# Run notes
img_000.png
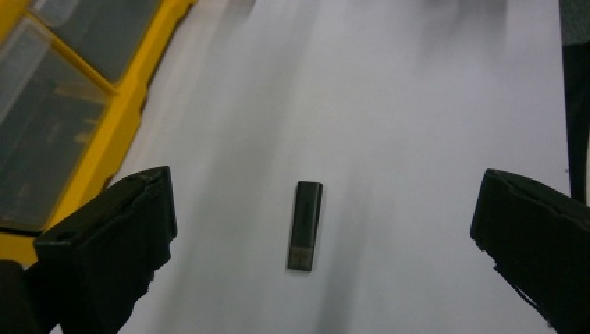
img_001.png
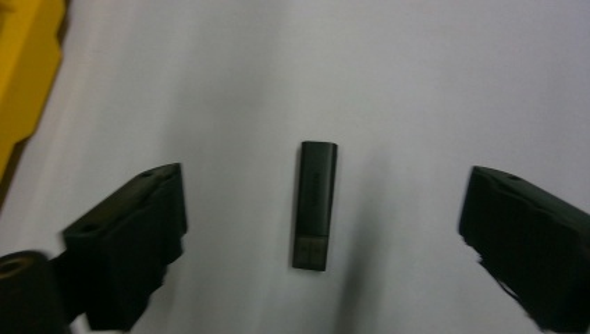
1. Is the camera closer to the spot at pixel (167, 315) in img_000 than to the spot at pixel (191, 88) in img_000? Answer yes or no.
yes
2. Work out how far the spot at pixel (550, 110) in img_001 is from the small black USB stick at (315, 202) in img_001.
approx. 5.1 in
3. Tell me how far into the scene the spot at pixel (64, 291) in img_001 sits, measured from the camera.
approx. 2.5 in
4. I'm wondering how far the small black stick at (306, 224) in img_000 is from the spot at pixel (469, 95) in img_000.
approx. 6.4 in
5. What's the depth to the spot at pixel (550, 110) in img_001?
approx. 6.0 in
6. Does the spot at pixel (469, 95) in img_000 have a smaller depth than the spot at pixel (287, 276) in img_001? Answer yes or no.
no
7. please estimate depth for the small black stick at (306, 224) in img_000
approx. 8.1 in
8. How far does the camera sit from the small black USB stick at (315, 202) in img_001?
approx. 5.7 in
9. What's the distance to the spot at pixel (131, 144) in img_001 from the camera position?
approx. 6.5 in
